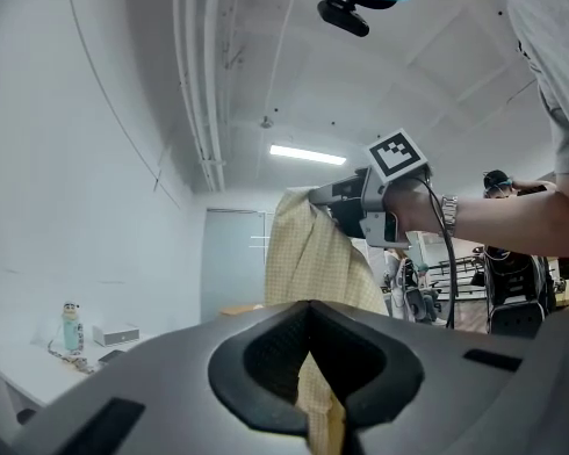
<question>Given the spot at (170, 158) and the spot at (467, 177), return the one closer to the camera.</question>
<answer>spot at (170, 158)</answer>
<question>What is the depth value of the spot at (279, 137) in centimeters? Leave out the unit.</question>
<answer>291</answer>
<question>Distance of the spot at (170, 158) relative to the spot at (150, 218) in centimeters? Leave out the unit.</question>
<answer>86</answer>
<question>Depth reading at the spot at (412, 215) in centimeters? Leave out the unit.</question>
<answer>21</answer>
<question>The spot at (150, 218) or the spot at (429, 118), which one's closer?</question>
<answer>spot at (150, 218)</answer>
